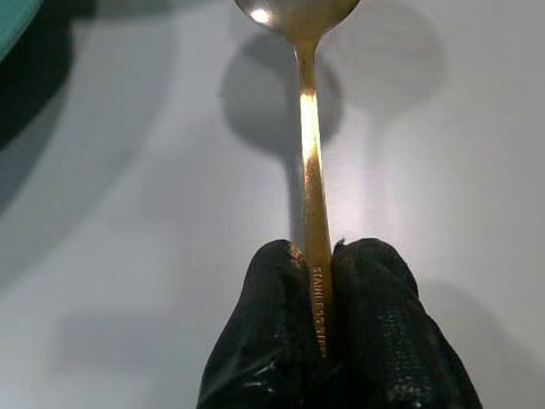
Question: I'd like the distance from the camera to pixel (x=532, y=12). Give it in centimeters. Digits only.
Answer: 15.9

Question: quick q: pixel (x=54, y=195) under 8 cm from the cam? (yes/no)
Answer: No.

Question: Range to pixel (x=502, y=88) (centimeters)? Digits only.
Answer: 14.4

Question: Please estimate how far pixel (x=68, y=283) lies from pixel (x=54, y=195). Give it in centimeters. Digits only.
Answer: 2.8

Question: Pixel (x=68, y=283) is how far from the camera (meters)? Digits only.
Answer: 0.117

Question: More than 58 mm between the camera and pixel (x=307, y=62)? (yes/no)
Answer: Yes.

